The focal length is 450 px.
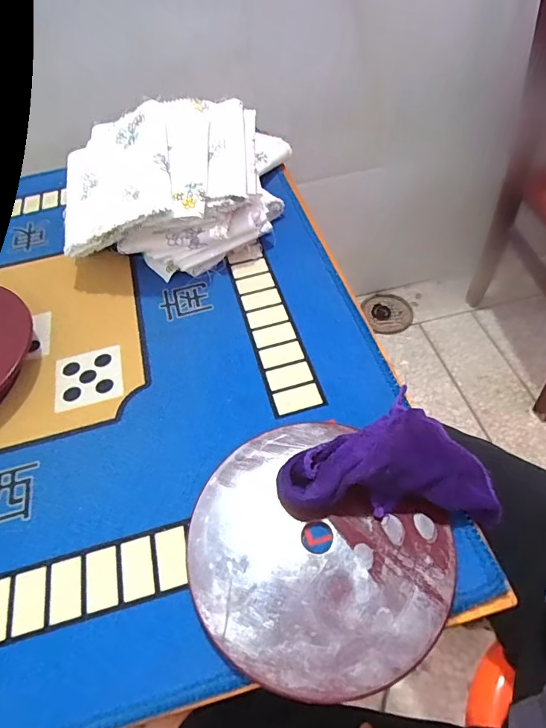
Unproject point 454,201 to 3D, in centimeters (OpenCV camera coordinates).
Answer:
(50.3, -44.9, 123.6)

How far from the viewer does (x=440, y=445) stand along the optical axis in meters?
0.324

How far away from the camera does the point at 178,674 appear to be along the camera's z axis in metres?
0.283

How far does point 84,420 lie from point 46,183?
1.437 feet

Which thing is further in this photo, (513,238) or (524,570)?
(513,238)

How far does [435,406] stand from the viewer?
1.112 meters

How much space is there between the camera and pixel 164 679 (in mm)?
282

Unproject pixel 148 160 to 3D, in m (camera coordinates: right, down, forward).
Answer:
(-0.125, -0.204, 0.449)

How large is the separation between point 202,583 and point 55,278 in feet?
1.256

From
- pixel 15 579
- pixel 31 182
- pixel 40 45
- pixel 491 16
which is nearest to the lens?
pixel 15 579

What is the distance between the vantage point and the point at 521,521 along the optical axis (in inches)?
16.26

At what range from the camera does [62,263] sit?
0.529 m

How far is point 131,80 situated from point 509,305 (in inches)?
42.61

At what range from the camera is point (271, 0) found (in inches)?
30.27

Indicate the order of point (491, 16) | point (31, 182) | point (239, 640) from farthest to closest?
point (491, 16) → point (31, 182) → point (239, 640)

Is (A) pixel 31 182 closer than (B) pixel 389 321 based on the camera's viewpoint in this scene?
Yes

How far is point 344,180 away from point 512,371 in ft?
2.129

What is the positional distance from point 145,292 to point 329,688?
1.298 ft

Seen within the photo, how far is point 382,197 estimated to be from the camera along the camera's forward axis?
1.205 meters

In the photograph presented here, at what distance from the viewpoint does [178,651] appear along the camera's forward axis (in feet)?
0.952

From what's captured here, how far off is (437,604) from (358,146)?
105.0 cm

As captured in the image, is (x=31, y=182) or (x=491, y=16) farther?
(x=491, y=16)

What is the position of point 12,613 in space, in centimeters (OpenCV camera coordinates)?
(-18.1, 17.3, 31.0)
